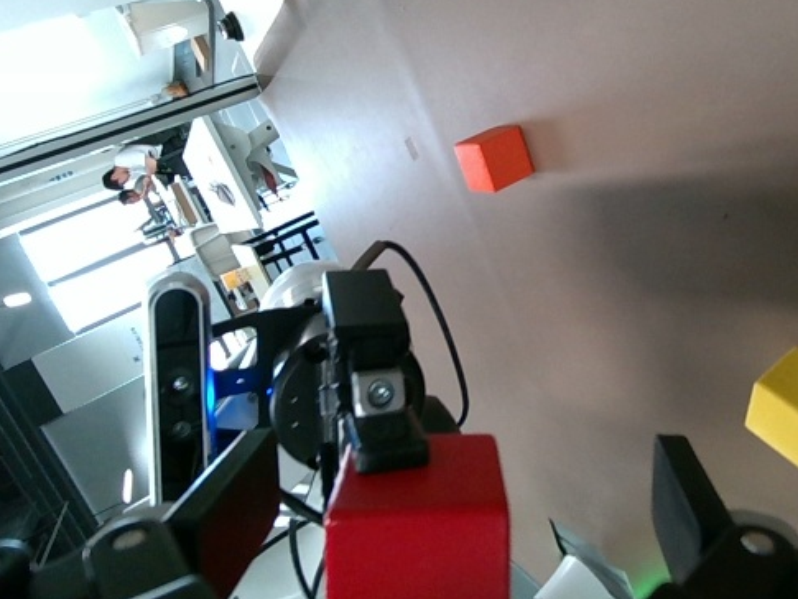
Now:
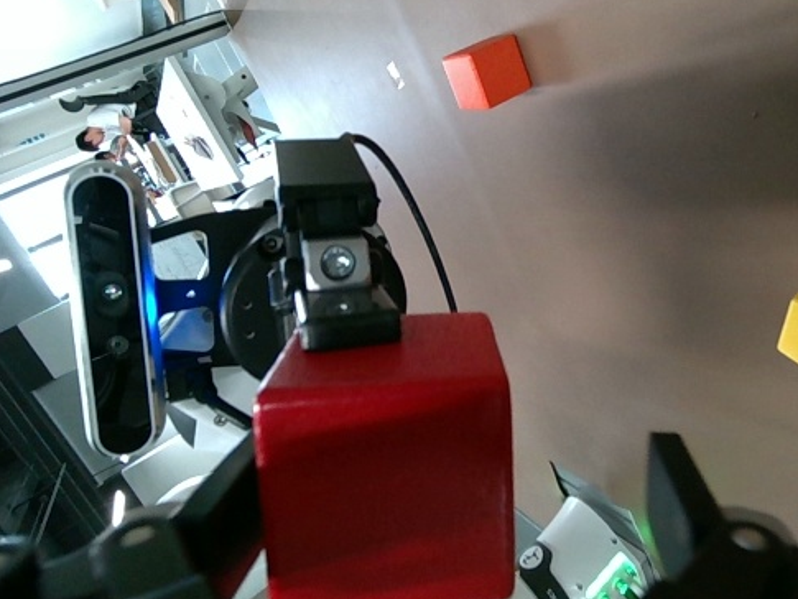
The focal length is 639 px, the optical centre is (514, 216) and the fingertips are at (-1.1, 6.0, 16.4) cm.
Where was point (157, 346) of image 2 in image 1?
[213, 428]
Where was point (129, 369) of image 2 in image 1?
[191, 451]
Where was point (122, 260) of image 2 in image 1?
[190, 357]
